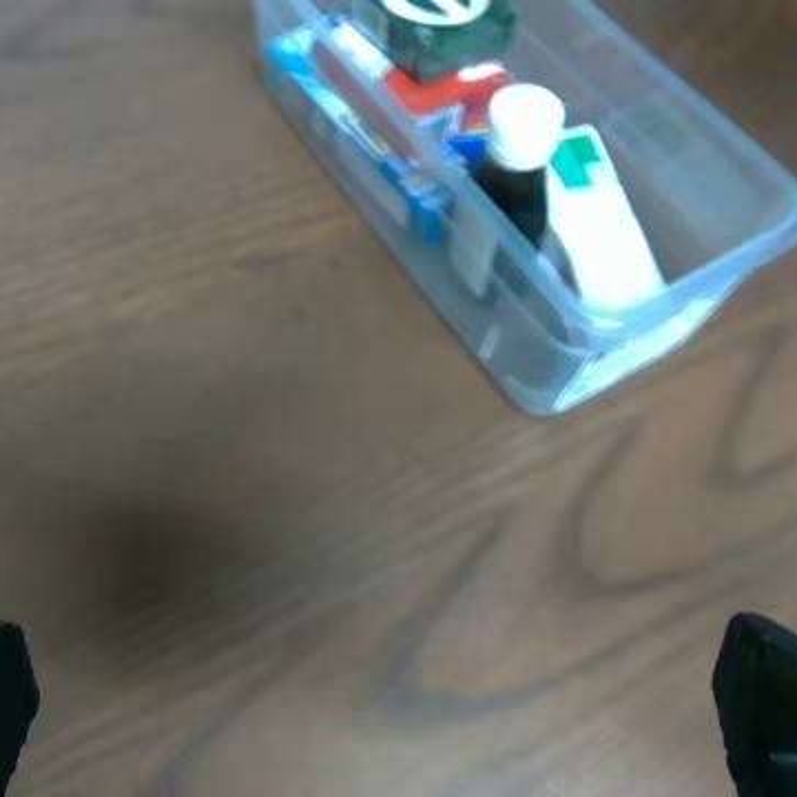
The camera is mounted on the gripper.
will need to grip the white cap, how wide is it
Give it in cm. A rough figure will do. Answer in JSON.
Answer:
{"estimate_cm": 3}
